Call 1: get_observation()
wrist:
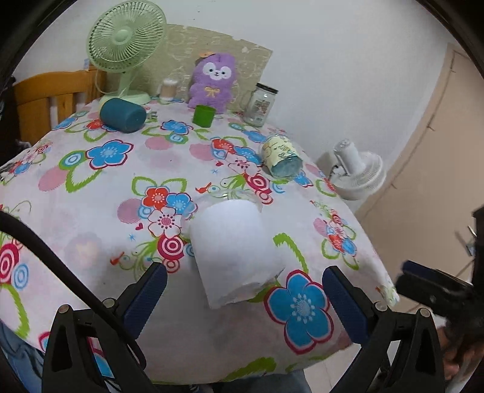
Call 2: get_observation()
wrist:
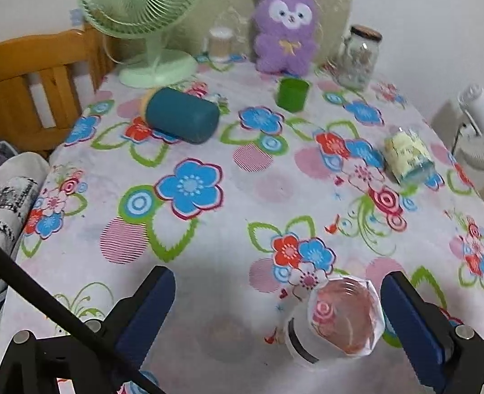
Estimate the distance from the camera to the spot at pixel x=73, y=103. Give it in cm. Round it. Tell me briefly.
Estimated at 63 centimetres.

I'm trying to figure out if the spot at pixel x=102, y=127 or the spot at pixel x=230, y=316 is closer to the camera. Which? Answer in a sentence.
The spot at pixel x=230, y=316 is nearer.

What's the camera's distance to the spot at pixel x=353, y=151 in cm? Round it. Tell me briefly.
About 41 centimetres from the camera.

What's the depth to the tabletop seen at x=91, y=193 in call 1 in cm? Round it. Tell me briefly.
Roughly 17 centimetres from the viewpoint.

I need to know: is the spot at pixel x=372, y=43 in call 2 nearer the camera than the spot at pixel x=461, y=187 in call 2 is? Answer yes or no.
no

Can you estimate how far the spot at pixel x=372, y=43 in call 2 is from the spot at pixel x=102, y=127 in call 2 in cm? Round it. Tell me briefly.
Around 55 centimetres.

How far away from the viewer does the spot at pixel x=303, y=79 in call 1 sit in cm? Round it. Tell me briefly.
Close to 58 centimetres.

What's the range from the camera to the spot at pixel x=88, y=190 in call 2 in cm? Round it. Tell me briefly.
Approximately 33 centimetres.

